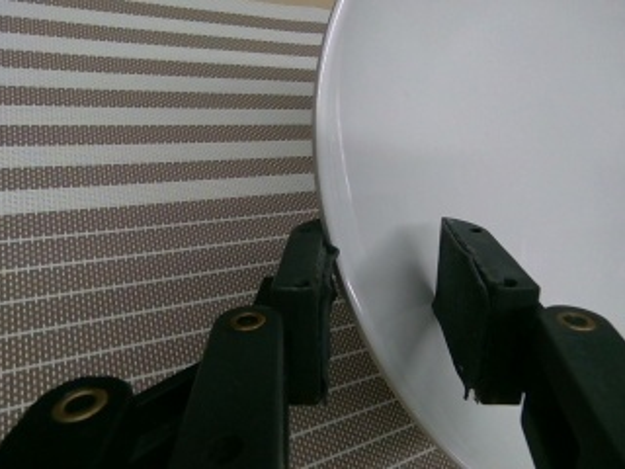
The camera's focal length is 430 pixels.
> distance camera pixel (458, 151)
Around 12.1 centimetres.
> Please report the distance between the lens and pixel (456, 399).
Around 9.0 centimetres.
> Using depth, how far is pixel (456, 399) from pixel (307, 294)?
Around 4.4 centimetres.
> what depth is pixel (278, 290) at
Around 7.6 centimetres.
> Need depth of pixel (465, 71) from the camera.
Around 12.6 centimetres.
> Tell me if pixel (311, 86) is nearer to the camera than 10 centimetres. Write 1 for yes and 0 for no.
0
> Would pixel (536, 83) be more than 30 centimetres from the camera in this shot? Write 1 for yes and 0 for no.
0
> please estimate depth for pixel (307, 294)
Around 7.6 centimetres.
